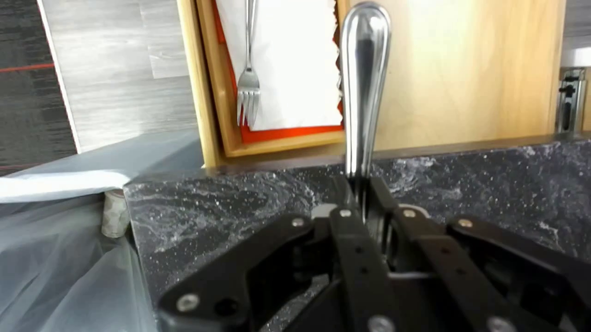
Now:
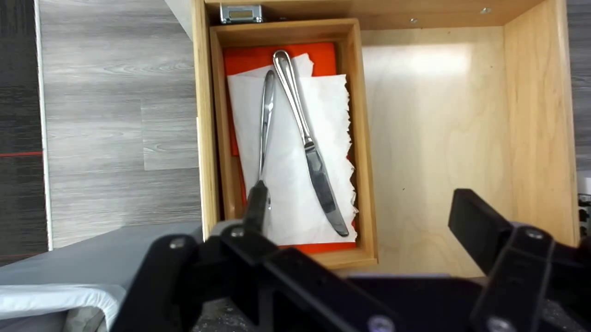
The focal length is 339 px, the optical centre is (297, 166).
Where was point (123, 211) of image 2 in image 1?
[139, 120]
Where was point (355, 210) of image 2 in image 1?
[341, 94]
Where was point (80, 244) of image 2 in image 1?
[103, 148]
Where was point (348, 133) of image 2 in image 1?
[334, 13]
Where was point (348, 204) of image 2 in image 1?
[333, 88]
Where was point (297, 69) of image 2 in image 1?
out of view
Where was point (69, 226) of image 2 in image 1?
[93, 135]
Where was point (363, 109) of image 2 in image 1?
out of view
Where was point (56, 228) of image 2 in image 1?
[81, 138]
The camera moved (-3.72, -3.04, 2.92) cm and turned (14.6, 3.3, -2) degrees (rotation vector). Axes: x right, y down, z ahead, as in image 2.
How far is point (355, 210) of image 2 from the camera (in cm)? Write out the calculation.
Match in image 1: (341, 94)
Lens distortion: small
Without the rotation = (341, 94) rotated by (-14.6, -3.3, 2) degrees = (321, 183)
Disparity in x = 321 - 355 = -34 px
Pixels from centre = 321 - 297 = 24 px
Depth = (focal length * move right - pixels from centre * move ahead) / disparity = (339 * (-3.72) - 24 * 2.92) / (-34) = (-1261.08 - 70.08) / (-34) = -1331.16 / (-34) = 39.2 cm
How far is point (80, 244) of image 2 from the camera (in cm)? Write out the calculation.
Match in image 1: (103, 148)
Lens distortion: small
Without the rotation = (103, 148) rotated by (-14.6, -3.3, 2) degrees = (72, 229)
Disparity in y = 229 - 244 = -15 px
Pixels from centre = 229 - 166 = 63 px
Depth = (focal length * move down - pixels from centre * move ahead) / disparity = (339 * (-3.04) - 63 * 2.92) / (-15) = (-1030.56 - 183.96) / (-15) = -1214.52 / (-15) = 81.0 cm
